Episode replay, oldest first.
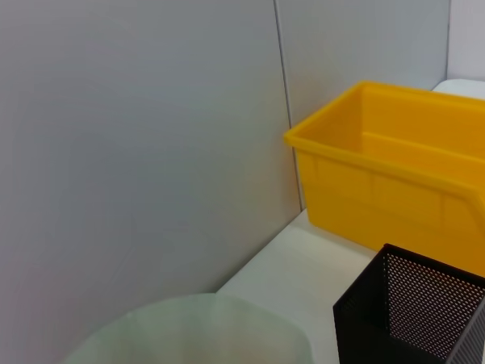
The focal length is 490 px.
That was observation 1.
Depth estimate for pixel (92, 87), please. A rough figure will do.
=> 33 cm
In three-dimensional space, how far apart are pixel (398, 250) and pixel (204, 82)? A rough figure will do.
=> 20 cm
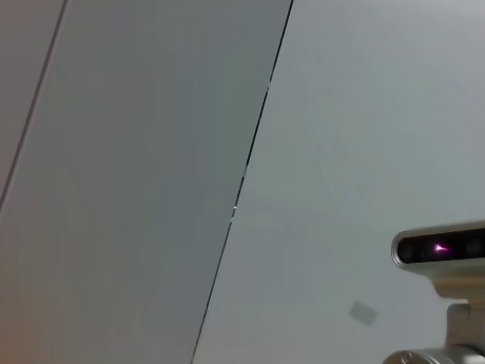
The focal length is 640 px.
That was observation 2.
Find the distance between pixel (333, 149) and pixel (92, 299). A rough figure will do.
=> 37 cm
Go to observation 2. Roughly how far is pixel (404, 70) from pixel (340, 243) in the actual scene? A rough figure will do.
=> 23 cm
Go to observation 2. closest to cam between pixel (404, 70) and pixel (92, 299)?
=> Pixel (92, 299)
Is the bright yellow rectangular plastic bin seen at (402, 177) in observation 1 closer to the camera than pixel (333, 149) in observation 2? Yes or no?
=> Yes
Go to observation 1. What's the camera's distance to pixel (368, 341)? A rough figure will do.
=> 31 cm
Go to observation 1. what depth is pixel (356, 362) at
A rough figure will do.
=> 33 cm
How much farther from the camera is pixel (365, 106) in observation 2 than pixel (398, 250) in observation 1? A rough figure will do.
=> 48 cm
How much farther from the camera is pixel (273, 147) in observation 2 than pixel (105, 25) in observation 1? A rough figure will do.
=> 52 cm
